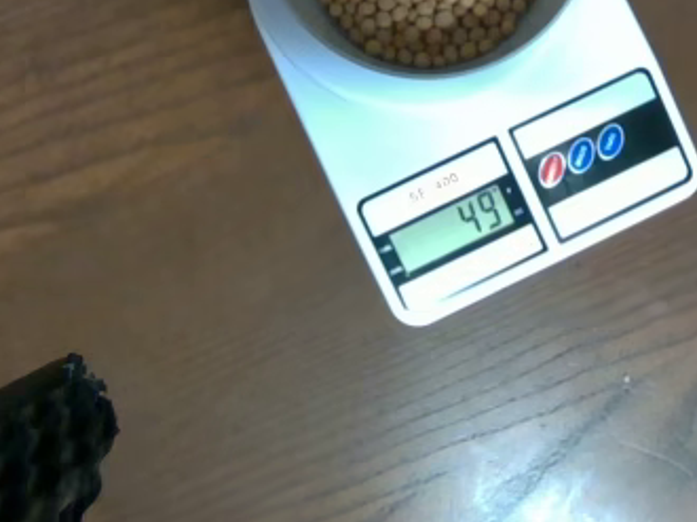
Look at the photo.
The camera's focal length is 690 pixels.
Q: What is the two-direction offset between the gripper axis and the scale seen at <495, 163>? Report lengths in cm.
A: Move the gripper 3 centimeters to the right and 6 centimeters down.
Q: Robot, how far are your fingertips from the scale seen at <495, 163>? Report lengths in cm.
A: 21 centimeters from the fingertips.
